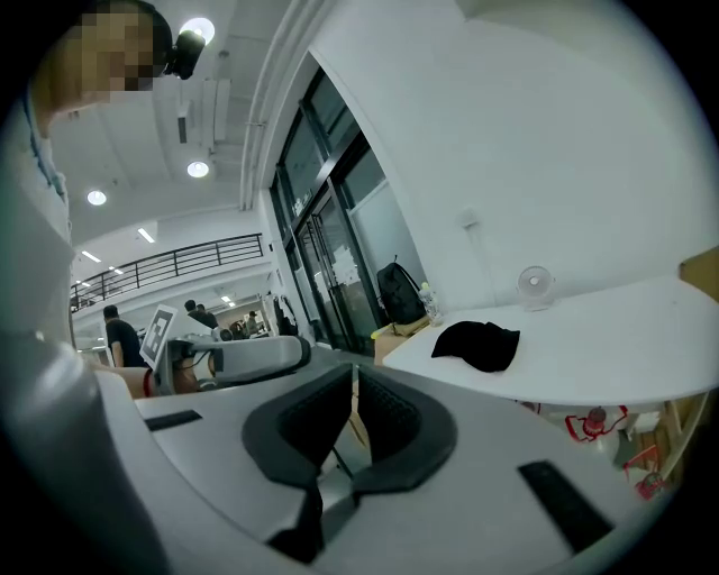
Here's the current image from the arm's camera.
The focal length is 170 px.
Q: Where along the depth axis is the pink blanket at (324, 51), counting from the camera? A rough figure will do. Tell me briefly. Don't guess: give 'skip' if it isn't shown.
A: skip
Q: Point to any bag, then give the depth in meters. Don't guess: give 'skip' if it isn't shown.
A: (478, 344), 0.5 m
